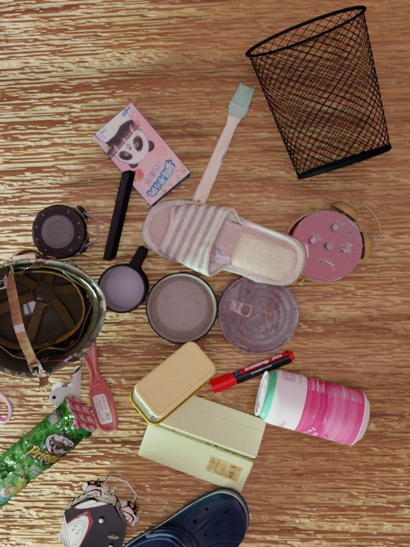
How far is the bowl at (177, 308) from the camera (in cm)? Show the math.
Endpoints: (180, 272), (180, 344)
Physical size ≈ 11.8 cm
Size in pixels = 344 − 272 = 72 px
Focal length ≈ 700 px
Distance = focal length × physical size ÷ size in pixels = 700 × 11.8 ÷ 72 = 114.7 cm
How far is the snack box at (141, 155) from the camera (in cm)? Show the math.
Endpoints: (110, 120), (170, 191)
Physical size ≈ 15.5 cm
Size in pixels = √((170 − 110)² + (191 − 120)²) = 93 px
Distance = focal length × physical size ÷ size in pixels = 700 × 15.5 ÷ 93 = 116.7 cm
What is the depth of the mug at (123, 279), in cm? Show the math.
Endpoints: (138, 247), (138, 306)
Physical size ≈ 9.7 cm
Size in pixels = 306 − 247 = 59 px
Distance = focal length × physical size ÷ size in pixels = 700 × 9.7 ÷ 59 = 115.1 cm
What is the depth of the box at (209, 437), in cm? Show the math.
Endpoints: (146, 425), (253, 463)
Physical size ≈ 18.9 cm
Size in pixels = √((253 − 146)² + (463 − 425)²) = 114 px
Distance = focal length × physical size ÷ size in pixels = 700 × 18.9 ÷ 114 = 116.1 cm
